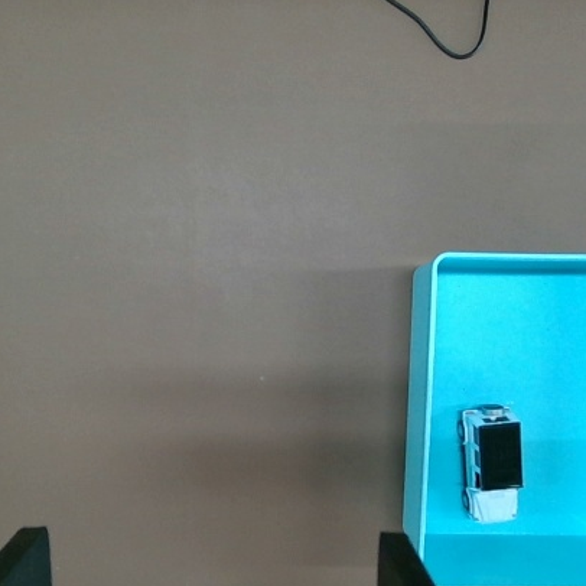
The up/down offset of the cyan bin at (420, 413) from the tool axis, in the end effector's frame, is 5.4 centimetres down.
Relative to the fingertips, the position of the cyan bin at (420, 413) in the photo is higher.
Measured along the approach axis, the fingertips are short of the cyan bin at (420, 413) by 37.8 centimetres.
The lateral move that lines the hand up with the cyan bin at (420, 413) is 17.6 centimetres to the right.
